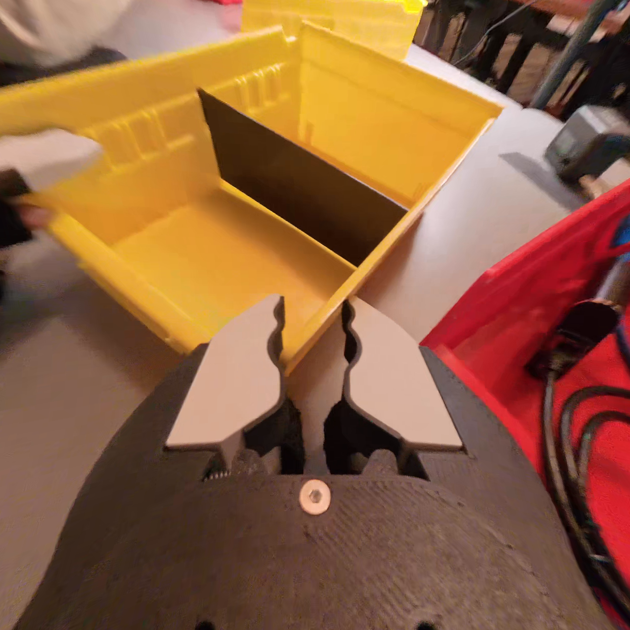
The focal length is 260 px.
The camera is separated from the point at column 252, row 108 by 25.9 cm.
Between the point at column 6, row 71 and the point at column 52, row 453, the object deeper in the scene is the point at column 6, row 71.
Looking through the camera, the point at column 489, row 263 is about 26.5 cm away.
